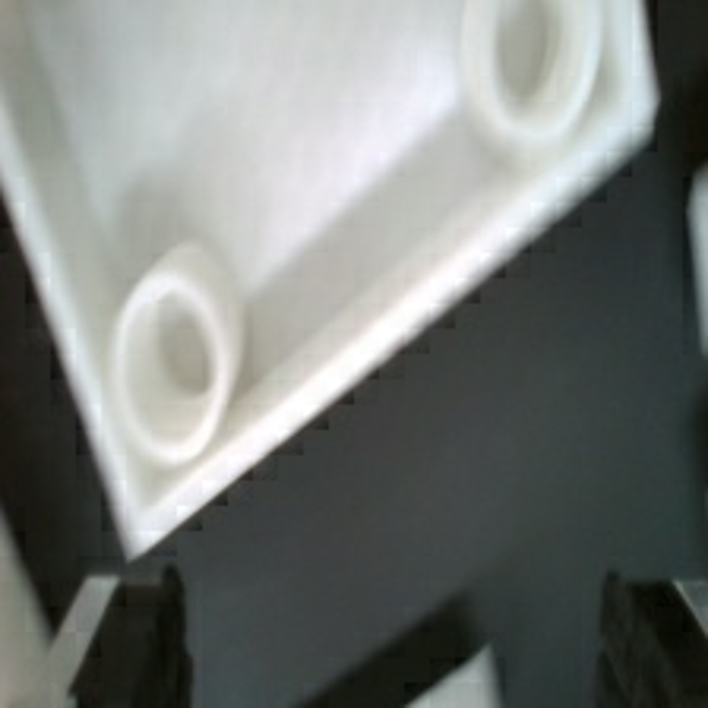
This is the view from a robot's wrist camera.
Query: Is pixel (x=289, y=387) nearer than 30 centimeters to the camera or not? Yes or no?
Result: Yes
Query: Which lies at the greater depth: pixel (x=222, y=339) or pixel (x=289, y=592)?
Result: Of pixel (x=222, y=339) and pixel (x=289, y=592), the one farther from the camera is pixel (x=289, y=592).
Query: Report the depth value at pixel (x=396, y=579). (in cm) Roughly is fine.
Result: The distance between the camera and pixel (x=396, y=579) comes out to 20 centimeters.
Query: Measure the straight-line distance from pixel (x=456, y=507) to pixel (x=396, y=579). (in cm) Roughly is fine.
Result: The real-world distance between pixel (x=456, y=507) and pixel (x=396, y=579) is approximately 3 centimeters.
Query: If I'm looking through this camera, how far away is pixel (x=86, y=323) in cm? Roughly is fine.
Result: From the viewpoint of this photo, pixel (x=86, y=323) is 16 centimeters away.
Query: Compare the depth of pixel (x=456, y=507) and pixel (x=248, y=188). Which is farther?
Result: Seen from the camera, of pixel (x=456, y=507) and pixel (x=248, y=188) the further one is pixel (x=456, y=507).
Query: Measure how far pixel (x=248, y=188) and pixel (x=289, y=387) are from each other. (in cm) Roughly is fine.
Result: The actual distance between pixel (x=248, y=188) and pixel (x=289, y=387) is close to 4 centimeters.
